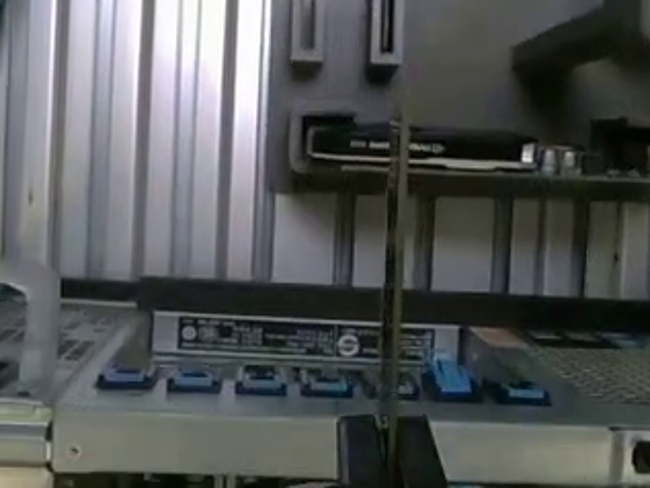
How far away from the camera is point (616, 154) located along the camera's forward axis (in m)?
0.38

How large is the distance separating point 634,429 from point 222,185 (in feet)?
0.73

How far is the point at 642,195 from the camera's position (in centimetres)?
40.5

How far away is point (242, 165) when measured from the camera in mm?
388

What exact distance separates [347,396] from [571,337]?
0.533ft

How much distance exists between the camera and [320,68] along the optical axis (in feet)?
1.24

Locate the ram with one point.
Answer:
[390,288]

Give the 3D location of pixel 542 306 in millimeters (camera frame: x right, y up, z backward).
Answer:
(104, -30, -390)

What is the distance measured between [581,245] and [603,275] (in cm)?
2.0

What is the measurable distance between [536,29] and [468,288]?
131 millimetres

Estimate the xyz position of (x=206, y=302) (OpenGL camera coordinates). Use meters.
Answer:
(-0.055, -0.027, -0.377)

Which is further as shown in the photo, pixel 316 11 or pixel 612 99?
pixel 612 99

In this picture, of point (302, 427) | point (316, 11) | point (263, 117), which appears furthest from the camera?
point (263, 117)

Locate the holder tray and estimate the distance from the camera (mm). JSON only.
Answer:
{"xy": [489, 1], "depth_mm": 383}

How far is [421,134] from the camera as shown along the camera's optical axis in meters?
0.32

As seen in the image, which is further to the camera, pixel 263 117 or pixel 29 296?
pixel 263 117

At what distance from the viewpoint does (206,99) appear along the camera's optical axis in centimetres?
38.4

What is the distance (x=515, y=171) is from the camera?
318mm

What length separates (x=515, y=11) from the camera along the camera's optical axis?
0.39 meters
